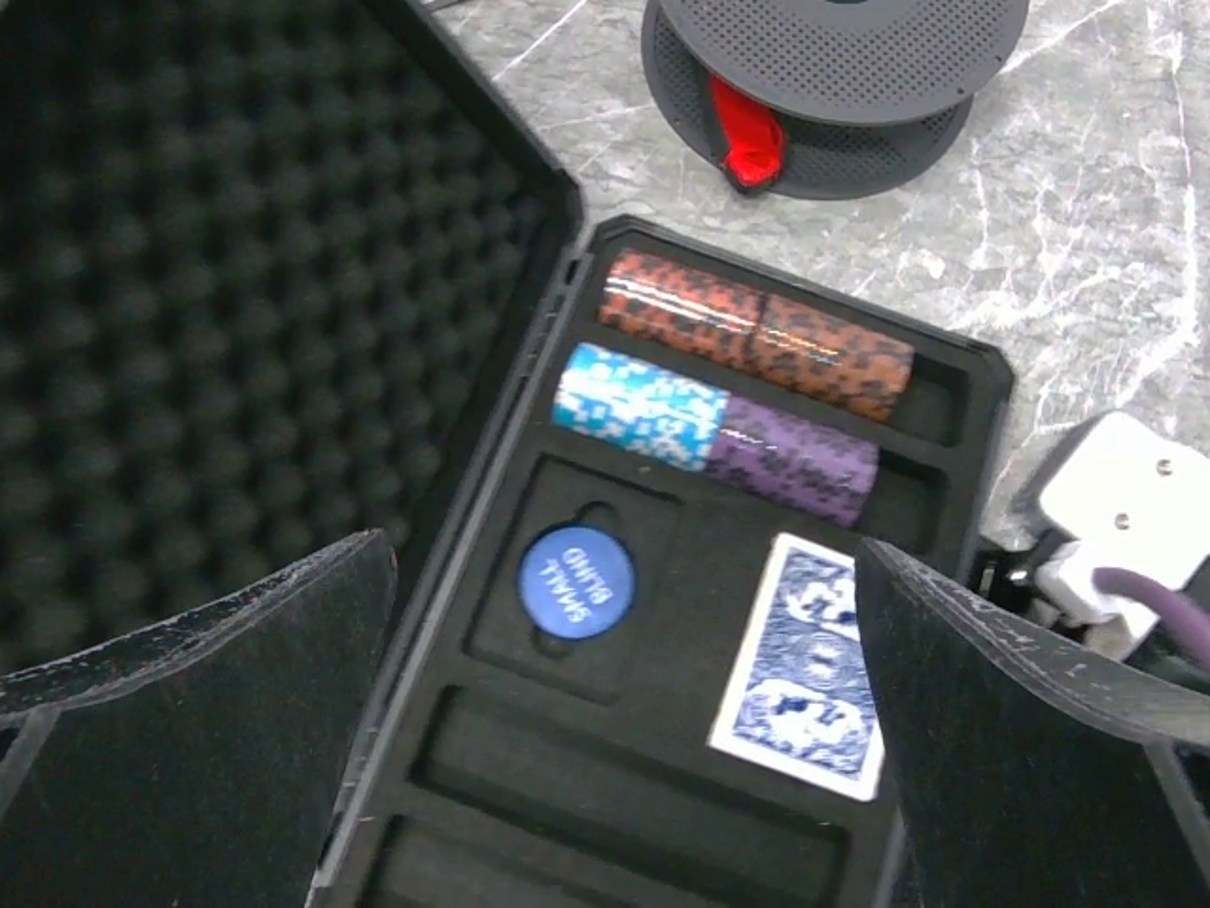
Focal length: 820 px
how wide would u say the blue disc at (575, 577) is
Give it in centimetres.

4.7 cm

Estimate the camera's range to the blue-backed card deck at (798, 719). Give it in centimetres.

32.9 cm

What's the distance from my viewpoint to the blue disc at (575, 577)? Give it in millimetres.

334 mm

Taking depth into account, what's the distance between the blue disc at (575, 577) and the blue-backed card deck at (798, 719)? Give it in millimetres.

107 mm

